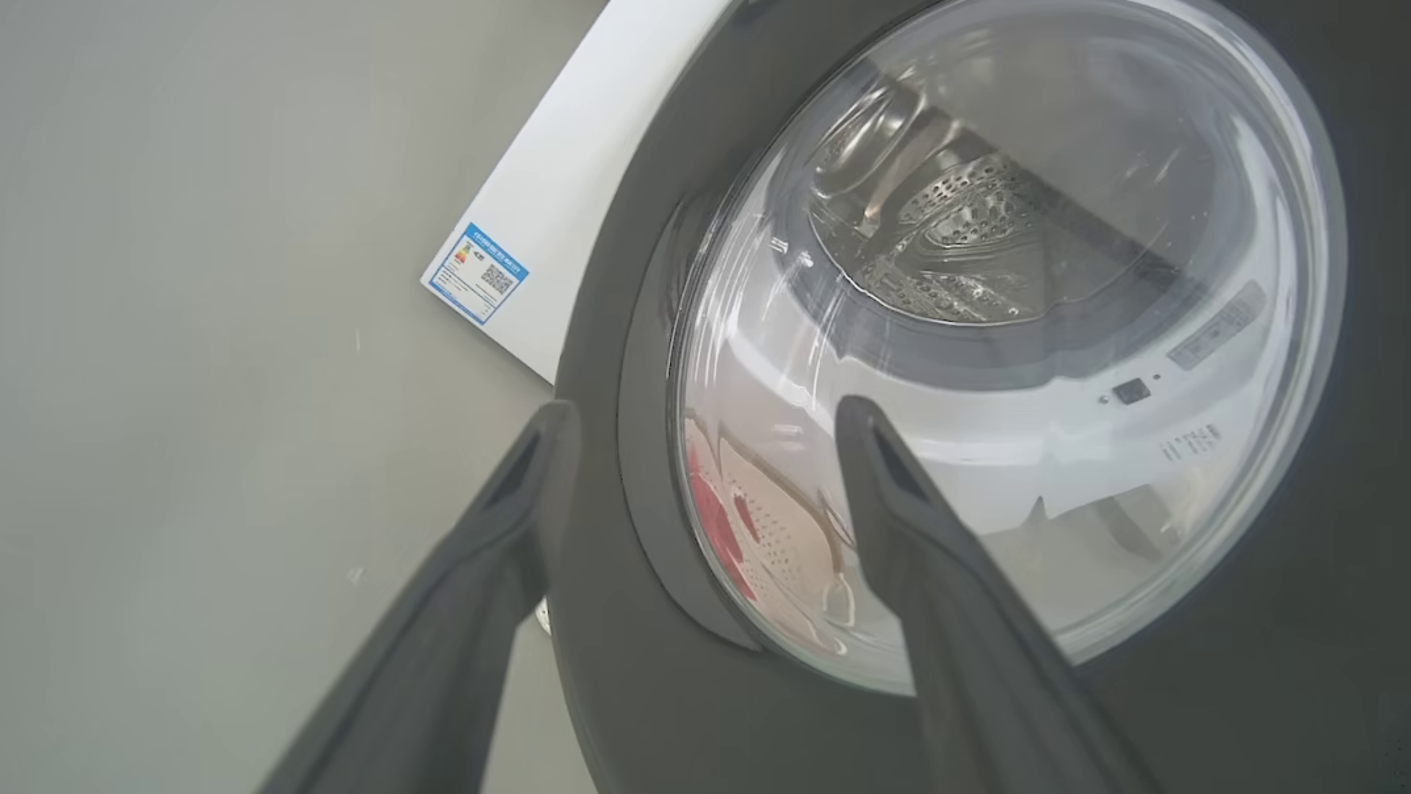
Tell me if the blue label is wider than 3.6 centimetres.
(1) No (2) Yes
2
